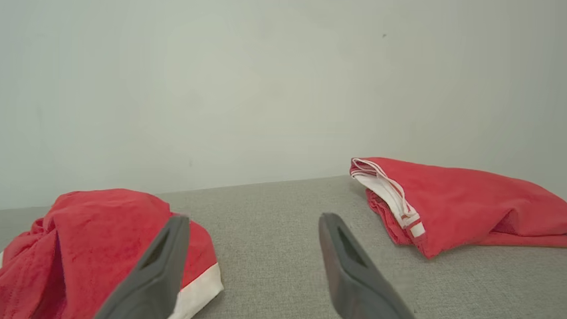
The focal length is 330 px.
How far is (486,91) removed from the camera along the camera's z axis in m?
0.66

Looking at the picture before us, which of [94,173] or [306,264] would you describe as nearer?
[306,264]

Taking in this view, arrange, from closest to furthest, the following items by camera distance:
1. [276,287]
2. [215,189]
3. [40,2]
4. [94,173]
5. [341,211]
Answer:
[276,287] < [341,211] < [215,189] < [40,2] < [94,173]

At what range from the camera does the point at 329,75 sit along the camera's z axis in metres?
0.64

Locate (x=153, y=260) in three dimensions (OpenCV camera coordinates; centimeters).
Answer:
(-3.6, 2.8, 8.5)

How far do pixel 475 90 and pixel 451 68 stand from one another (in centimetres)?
6.6

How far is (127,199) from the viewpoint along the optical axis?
27.9 centimetres

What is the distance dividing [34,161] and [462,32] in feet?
2.81

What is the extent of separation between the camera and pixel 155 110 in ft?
2.07

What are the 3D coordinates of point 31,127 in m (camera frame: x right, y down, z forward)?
(-0.492, -0.065, 0.622)

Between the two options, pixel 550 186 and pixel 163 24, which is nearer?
pixel 163 24

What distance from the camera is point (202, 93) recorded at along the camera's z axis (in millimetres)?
630

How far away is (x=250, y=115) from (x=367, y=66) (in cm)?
23.2

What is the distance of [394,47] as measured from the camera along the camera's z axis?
0.63m

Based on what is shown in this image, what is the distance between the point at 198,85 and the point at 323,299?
48.8cm

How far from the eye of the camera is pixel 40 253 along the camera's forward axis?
0.22 m

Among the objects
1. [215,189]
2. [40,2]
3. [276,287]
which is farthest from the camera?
[40,2]

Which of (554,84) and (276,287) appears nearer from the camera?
(276,287)

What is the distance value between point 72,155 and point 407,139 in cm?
67.6

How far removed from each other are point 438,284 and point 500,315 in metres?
0.05

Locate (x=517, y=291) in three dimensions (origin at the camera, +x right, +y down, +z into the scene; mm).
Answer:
(192, 107, 257)

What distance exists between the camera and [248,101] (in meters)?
0.64

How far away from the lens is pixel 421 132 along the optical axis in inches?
26.68
